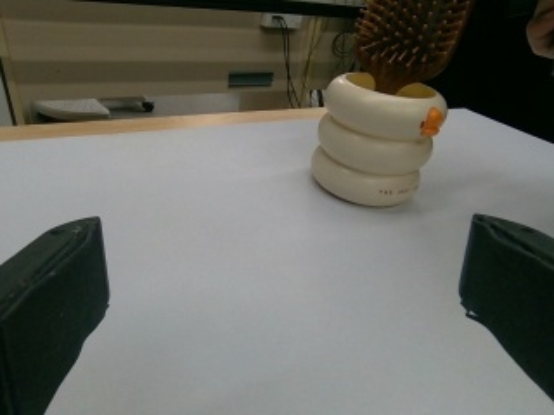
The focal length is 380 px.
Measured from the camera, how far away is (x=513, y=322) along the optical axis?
0.266ft

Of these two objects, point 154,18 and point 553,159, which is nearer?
point 553,159

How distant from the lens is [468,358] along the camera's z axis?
21.9 cm

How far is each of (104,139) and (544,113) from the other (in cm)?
96.6

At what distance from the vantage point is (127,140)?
15.25 inches

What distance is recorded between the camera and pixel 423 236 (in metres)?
0.320

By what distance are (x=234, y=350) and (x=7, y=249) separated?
0.161m

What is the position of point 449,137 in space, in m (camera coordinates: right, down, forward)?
(0.237, -0.097, 0.542)

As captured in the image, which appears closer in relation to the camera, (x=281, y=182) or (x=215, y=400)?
(x=215, y=400)

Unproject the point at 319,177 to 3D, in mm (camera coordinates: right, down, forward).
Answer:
(38, -28, 355)

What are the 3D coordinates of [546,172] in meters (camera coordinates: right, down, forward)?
(0.323, -0.043, 0.481)

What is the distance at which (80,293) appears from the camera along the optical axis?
0.239 ft

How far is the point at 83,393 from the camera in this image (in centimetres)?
16.3

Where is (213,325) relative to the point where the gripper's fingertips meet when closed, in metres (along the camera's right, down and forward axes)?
(-0.035, 0.059, 0.094)

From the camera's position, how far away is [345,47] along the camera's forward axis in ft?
5.544

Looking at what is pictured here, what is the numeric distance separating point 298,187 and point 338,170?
1.67 inches

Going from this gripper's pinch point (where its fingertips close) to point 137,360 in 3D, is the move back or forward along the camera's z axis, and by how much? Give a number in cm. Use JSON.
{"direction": "forward", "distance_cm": 6.8}

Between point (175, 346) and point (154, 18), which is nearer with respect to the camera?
point (175, 346)

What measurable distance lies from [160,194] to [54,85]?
1208 mm

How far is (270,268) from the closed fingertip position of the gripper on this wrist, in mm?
145

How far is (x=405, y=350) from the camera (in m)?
0.217

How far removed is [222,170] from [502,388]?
26.8 cm

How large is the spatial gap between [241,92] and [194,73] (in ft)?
0.761

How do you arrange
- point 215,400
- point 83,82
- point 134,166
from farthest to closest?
point 83,82
point 134,166
point 215,400

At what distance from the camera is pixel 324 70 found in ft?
5.594

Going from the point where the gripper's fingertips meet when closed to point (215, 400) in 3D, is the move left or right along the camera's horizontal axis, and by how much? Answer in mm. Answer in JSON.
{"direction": "left", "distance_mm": 28}

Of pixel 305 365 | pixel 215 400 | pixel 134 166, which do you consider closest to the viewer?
pixel 215 400
